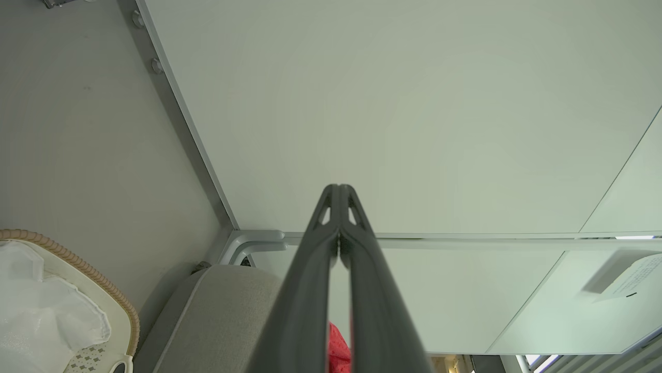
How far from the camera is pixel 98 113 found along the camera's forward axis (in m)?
0.47

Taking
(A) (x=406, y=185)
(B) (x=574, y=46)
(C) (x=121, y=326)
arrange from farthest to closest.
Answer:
1. (A) (x=406, y=185)
2. (B) (x=574, y=46)
3. (C) (x=121, y=326)

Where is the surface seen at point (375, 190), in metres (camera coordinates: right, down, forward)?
(0.134, -0.024, 0.787)

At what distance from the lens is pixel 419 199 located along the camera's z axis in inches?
31.12

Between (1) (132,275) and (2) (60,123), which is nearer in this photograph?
(2) (60,123)

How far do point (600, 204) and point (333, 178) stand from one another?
2.608 ft

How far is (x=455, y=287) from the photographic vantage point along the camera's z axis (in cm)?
103.0

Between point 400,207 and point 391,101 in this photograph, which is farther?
point 400,207

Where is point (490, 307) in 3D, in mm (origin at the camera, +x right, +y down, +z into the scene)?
(696, 482, 1092)

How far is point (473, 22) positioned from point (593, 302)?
122.7cm

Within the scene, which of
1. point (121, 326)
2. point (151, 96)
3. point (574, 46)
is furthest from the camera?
point (151, 96)

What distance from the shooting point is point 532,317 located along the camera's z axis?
1.09 meters

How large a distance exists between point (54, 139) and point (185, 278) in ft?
1.46

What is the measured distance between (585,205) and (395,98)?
66.3cm

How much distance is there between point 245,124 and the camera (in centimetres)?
68.6

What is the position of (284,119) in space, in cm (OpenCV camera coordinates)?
(-12.5, -20.8, 67.1)

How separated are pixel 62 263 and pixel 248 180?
52.5cm

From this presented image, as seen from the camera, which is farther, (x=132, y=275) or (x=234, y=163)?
(x=234, y=163)

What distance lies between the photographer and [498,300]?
105.3 cm

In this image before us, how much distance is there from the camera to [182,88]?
0.64 m

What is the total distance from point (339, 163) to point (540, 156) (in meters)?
0.53

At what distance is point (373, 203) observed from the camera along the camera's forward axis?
2.692 feet

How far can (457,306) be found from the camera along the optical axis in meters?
1.11
